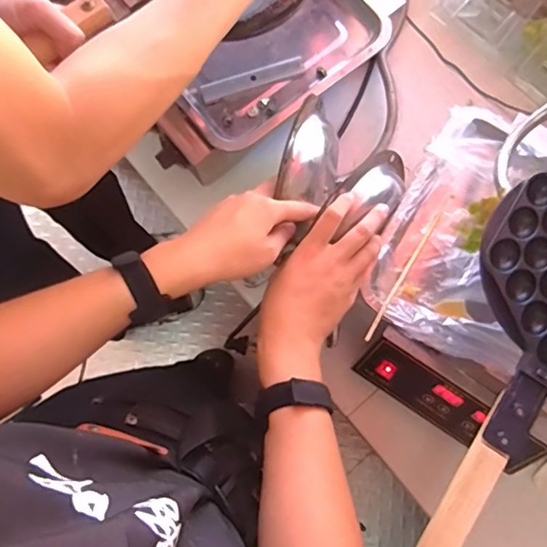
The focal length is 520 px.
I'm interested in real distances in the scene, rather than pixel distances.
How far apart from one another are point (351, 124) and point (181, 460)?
0.48m

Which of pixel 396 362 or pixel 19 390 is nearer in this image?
pixel 19 390

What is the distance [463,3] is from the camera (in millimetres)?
718

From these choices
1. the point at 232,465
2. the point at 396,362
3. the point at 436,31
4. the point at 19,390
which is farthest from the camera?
the point at 436,31

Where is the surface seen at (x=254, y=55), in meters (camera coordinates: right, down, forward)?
(-0.023, -0.263, 0.619)

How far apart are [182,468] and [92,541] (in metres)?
0.20

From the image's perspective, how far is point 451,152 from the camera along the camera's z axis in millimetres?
572

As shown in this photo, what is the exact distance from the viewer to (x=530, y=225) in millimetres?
465

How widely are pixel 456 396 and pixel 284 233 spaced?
26.6 centimetres

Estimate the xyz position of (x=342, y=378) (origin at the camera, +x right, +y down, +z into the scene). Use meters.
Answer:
(0.087, 0.131, 0.661)

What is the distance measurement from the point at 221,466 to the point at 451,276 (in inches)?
12.14

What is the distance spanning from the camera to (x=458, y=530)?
16.79 inches

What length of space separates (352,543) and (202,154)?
0.42 meters

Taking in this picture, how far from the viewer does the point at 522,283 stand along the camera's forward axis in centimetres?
45.6

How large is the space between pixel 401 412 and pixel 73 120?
0.50 meters

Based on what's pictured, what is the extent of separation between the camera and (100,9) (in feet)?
1.53

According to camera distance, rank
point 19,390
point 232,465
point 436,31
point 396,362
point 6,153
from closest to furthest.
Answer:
point 6,153 → point 19,390 → point 232,465 → point 396,362 → point 436,31

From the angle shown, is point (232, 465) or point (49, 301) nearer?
point (49, 301)

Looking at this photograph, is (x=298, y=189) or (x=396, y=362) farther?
(x=396, y=362)

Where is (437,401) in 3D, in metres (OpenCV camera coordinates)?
(0.185, 0.143, 0.588)

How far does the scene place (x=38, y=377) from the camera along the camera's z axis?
1.289ft

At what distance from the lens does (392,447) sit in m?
0.63

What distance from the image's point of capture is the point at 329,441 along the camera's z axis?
411mm
